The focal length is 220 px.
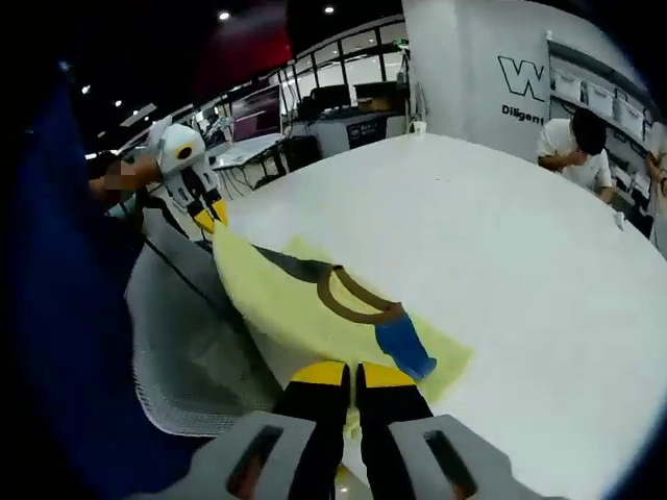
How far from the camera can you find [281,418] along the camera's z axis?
0.057 m

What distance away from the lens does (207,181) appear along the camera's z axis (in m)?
0.260

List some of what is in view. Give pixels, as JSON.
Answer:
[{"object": "grey mesh chair", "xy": [188, 344]}, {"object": "large white round table", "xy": [500, 259]}, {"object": "garment", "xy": [280, 297]}]

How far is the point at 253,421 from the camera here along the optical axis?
53mm

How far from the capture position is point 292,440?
4.8 cm

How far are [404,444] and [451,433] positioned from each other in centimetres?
1.6

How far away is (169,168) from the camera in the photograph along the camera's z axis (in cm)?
20.3

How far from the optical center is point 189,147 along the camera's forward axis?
21.3 centimetres

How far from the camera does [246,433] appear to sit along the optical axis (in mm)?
46

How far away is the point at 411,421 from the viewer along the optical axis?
57mm

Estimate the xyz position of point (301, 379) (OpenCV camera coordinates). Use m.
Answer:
(-0.019, 0.053, 0.086)

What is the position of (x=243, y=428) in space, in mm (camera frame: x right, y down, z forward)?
(-32, 53, 48)
